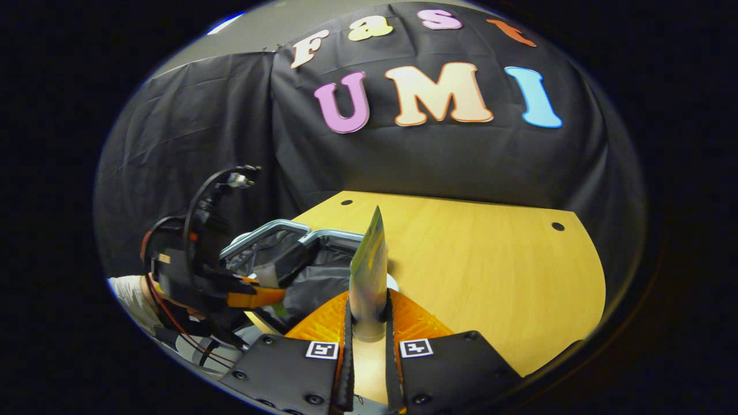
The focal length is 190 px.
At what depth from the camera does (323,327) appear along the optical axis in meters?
0.085

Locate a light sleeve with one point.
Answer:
[130,291]

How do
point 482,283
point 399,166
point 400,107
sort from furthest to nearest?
point 399,166
point 400,107
point 482,283

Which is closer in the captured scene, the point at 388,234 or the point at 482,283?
the point at 482,283

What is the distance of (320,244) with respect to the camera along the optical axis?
51.8 cm

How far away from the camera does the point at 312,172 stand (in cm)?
97.0

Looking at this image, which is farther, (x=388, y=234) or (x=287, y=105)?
(x=287, y=105)

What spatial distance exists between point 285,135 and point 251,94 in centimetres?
39.3

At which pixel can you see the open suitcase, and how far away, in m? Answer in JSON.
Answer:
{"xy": [300, 259], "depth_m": 0.450}

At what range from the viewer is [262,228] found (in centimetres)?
58.3

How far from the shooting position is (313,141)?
85.4 cm

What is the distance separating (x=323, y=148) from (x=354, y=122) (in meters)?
0.234

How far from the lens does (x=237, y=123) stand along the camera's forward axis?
68.0cm

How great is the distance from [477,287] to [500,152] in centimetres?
53.0

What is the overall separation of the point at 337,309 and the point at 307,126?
0.957 m

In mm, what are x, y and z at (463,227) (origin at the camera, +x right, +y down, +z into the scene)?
(296, 52, 520)

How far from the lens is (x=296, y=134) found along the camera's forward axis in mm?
874

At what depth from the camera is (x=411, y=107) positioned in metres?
0.576

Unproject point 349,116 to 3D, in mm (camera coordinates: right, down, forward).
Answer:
(-83, -471, 698)
